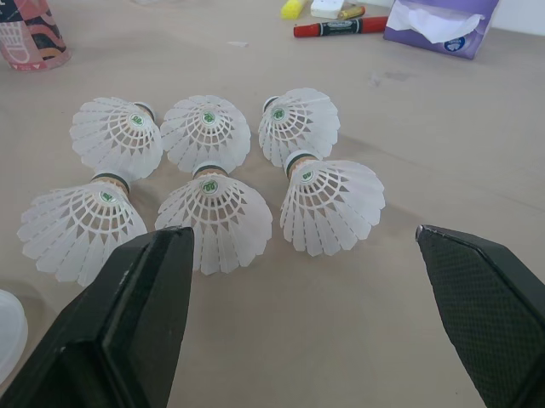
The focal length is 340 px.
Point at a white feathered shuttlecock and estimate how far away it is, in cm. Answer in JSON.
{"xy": [114, 132], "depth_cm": 23.7}
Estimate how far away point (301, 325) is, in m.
0.160
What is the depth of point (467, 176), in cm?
24.4
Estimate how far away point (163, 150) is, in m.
0.262
